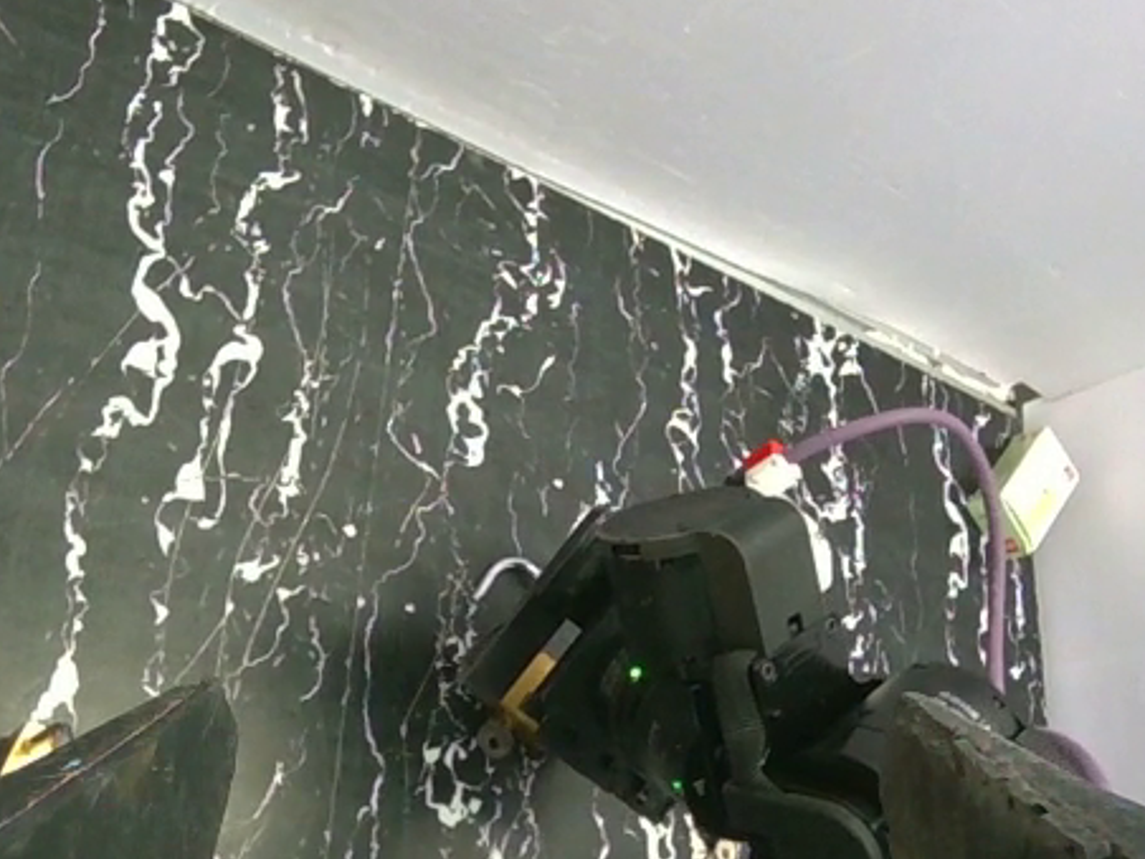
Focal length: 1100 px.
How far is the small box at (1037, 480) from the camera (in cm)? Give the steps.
Real span ≈ 8.6 cm
Edge pixels: (1031, 433), (1046, 536)
Apparent span = √((1046 − 1031)² + (536 − 433)²) = 104 px
Depth = focal length × real span ÷ apparent span = 1100 × 8.6 ÷ 104 = 91.0 cm
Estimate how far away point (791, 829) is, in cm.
34.1
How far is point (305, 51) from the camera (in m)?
0.594
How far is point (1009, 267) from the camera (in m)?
0.794
